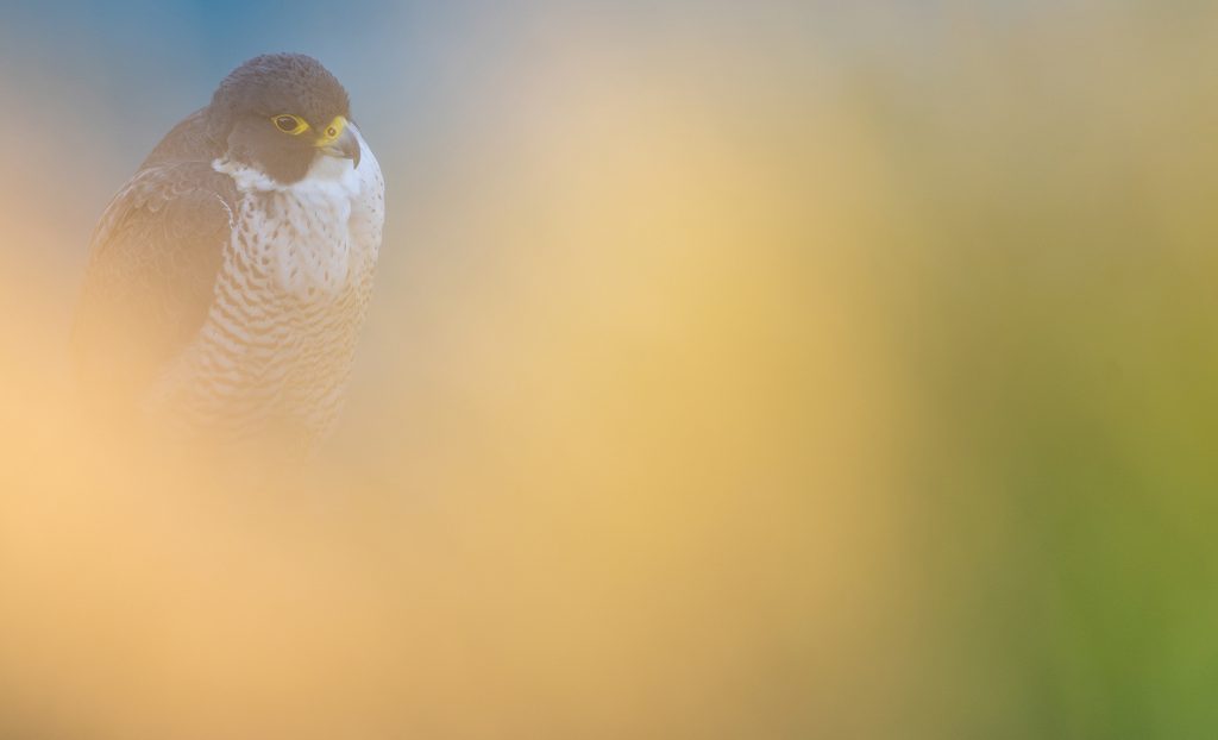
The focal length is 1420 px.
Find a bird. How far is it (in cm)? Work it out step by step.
Location: (236, 265)
Edges: (169, 434), (315, 61)
Size in pixels = √((315 - 169)² + (434 - 61)²) = 401 px
Physical size ≈ 20.5 cm
Depth = focal length · physical size / size in pixels = 1420 · 20.5 / 401 = 72.6 cm
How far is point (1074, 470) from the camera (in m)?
0.76
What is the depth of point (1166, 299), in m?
0.77
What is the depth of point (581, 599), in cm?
76.0
